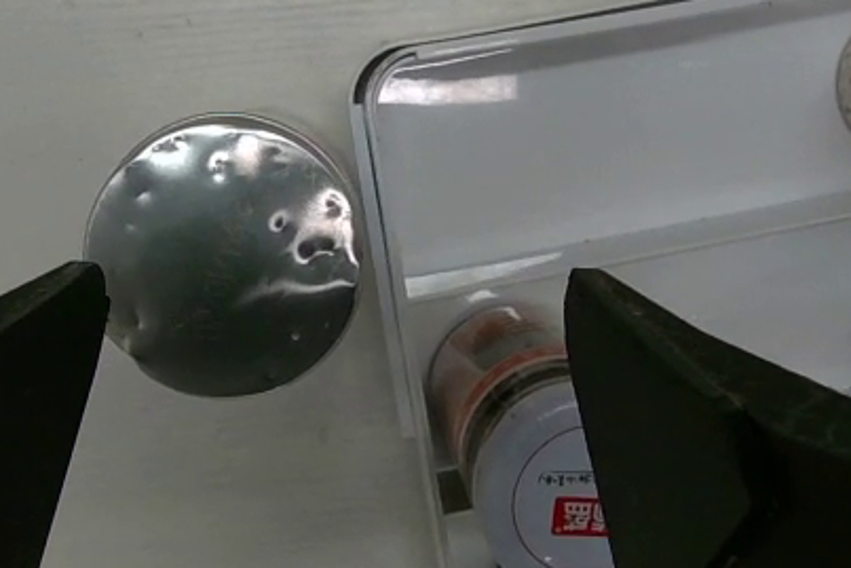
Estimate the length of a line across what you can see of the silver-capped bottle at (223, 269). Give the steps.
Physical size: about 5.7 cm
Edge pixels: (205, 117), (238, 396)
Apparent size = sqrt((238 - 205)^2 + (396 - 117)^2) = 281 px
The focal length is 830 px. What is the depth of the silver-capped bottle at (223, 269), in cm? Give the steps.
Distance = focal length * physical size / apparent size = 830 * 5.7 / 281 = 16.8 cm
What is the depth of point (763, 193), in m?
0.319
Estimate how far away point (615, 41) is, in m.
0.308
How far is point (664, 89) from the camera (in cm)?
31.2
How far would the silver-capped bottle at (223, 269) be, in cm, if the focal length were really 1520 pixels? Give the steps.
Distance = focal length * physical size / apparent size = 1520 * 5.7 / 281 = 30.8 cm
